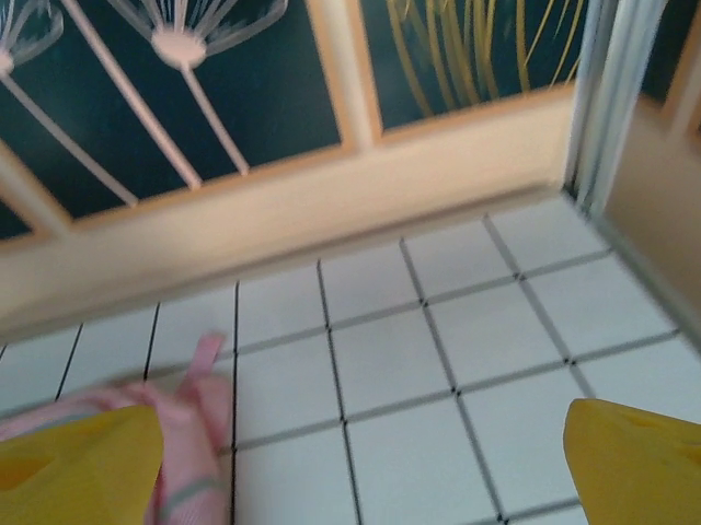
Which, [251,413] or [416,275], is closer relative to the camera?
[251,413]

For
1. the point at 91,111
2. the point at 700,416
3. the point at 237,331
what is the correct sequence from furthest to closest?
the point at 237,331 > the point at 91,111 > the point at 700,416

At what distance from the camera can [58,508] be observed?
6.3 cm

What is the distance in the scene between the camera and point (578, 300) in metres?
0.403

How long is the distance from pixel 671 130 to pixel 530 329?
0.731ft

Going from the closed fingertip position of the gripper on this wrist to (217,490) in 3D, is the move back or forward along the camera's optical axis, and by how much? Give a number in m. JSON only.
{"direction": "forward", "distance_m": 0.223}

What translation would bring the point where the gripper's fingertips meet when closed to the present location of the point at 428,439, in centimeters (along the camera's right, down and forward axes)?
(6.1, 10.5, 25.5)

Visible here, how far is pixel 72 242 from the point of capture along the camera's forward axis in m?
0.485

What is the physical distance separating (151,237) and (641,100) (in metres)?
0.535

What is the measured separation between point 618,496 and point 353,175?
0.433m

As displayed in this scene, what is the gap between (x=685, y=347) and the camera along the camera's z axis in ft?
1.160

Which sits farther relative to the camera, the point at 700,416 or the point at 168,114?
the point at 168,114

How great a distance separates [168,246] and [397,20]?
0.346m

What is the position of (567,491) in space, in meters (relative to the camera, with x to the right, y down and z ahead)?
(0.154, 0.159, 0.303)

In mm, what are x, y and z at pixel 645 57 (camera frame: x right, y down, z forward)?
(272, -193, 394)

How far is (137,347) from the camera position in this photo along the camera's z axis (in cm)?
48.0

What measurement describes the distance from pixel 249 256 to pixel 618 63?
438 mm

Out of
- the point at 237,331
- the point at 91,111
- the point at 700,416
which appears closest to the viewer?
the point at 700,416

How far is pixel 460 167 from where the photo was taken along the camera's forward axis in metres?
0.498

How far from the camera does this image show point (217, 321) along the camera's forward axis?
0.481 meters

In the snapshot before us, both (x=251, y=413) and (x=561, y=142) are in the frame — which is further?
(x=561, y=142)

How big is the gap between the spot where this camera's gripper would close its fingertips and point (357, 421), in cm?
29.4

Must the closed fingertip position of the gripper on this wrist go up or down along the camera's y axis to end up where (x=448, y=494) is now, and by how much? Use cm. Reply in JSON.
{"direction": "down", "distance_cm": 13.5}

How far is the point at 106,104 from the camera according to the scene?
39.1cm

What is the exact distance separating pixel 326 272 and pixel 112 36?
0.296 meters

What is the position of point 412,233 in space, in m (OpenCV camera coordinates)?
(0.073, -0.039, 0.509)

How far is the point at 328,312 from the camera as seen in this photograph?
1.499 feet
